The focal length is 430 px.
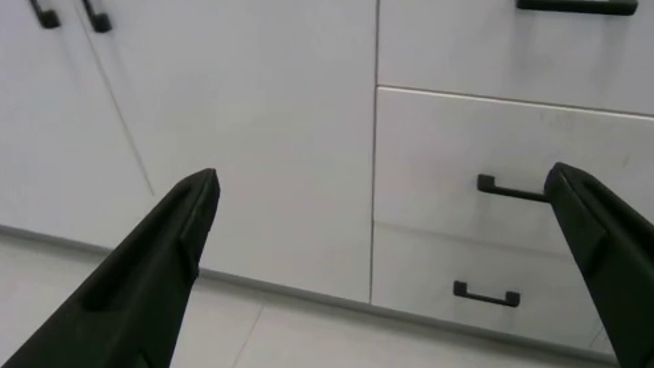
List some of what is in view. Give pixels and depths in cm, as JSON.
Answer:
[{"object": "white drawers", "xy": [555, 121], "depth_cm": 47.1}]

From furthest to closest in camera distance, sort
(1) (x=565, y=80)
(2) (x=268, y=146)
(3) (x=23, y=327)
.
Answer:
1. (3) (x=23, y=327)
2. (2) (x=268, y=146)
3. (1) (x=565, y=80)

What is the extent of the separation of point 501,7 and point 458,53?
0.060 metres

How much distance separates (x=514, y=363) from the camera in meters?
0.750

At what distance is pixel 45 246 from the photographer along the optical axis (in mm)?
1001

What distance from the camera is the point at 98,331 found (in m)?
0.077

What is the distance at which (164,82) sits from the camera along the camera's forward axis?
1.971ft

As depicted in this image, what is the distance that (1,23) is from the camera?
0.623m

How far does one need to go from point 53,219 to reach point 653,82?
992 mm

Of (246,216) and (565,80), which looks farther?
(246,216)

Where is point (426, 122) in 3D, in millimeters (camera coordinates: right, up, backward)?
(122, 74, -520)

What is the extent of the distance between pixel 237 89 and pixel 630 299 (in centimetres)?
53.7

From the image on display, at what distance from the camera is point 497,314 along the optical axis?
0.686m

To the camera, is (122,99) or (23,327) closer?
(122,99)

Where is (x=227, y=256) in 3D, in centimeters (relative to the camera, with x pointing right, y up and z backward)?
(-17.9, -13.1, -78.9)

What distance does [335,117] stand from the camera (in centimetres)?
55.4

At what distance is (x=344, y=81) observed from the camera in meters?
0.522

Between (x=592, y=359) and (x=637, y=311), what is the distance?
0.800 metres
